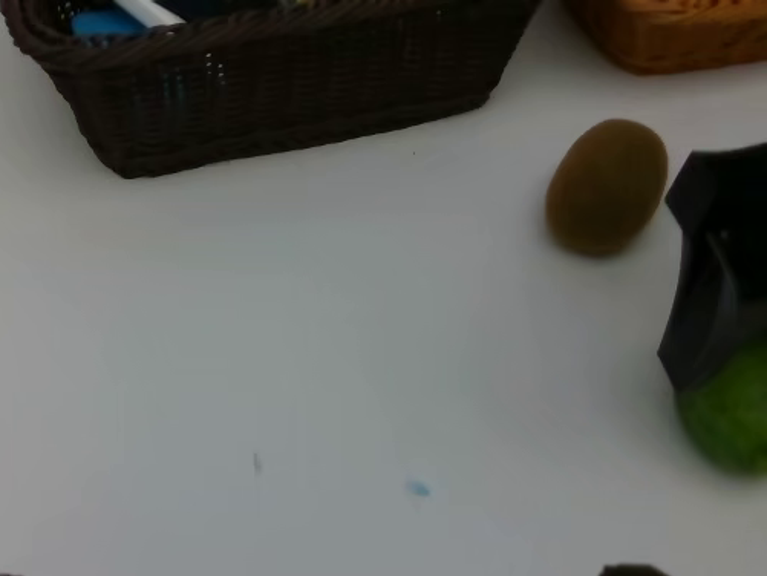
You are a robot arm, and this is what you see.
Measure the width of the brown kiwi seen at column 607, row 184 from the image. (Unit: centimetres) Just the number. 5
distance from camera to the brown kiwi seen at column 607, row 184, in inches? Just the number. 18
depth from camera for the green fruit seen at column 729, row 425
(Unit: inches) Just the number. 15
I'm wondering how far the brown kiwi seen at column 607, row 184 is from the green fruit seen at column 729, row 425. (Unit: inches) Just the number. 6
